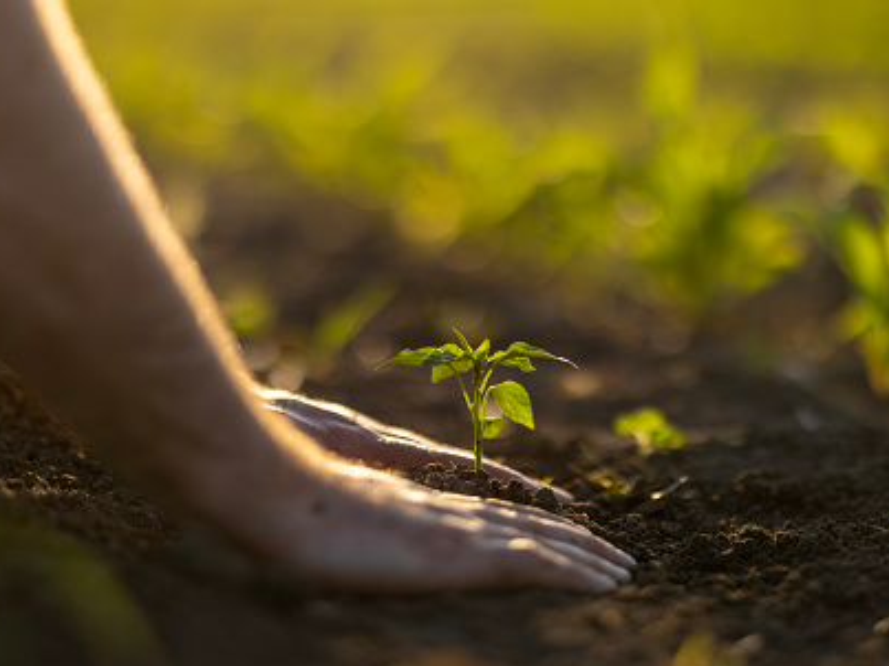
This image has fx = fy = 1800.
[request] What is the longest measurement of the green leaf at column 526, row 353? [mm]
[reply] 35 mm.
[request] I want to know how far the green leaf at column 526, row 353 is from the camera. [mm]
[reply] 757 mm.
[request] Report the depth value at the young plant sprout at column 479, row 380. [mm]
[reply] 780 mm.
